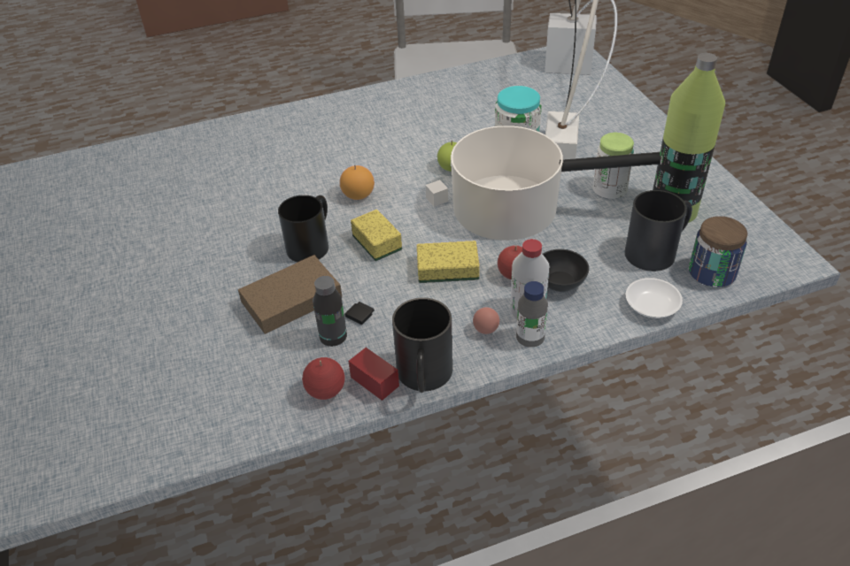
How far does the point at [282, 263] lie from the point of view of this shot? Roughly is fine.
I'd say 1.5 metres.
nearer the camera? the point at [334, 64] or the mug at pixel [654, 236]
The mug at pixel [654, 236] is closest.
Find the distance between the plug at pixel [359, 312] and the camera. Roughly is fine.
The plug at pixel [359, 312] sits about 1.3 metres away.
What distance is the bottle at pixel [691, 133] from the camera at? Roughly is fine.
Roughly 1.4 metres.
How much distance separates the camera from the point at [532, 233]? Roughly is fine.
1.5 metres, roughly.
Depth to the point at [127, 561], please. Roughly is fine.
I'd estimate 2.1 metres.
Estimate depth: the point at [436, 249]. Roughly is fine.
Around 1.4 metres.
